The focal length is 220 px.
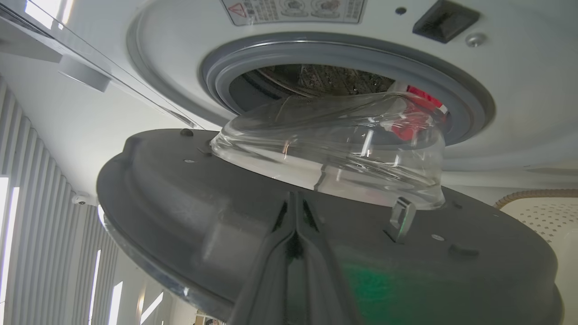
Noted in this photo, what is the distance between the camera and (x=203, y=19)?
0.15 meters

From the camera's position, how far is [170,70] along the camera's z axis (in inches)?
9.51

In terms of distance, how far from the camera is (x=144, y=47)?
19.9cm

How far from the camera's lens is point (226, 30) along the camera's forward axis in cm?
15.8

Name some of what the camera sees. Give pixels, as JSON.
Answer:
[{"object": "rubber ring", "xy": [212, 72]}]

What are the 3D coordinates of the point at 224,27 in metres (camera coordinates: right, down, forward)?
(-0.045, -0.108, 0.155)

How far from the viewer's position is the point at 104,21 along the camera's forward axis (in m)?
0.16

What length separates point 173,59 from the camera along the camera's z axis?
0.21 metres

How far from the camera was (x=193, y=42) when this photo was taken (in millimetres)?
181

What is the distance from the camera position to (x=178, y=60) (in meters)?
0.21

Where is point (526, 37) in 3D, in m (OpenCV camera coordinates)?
(0.119, -0.071, 0.101)
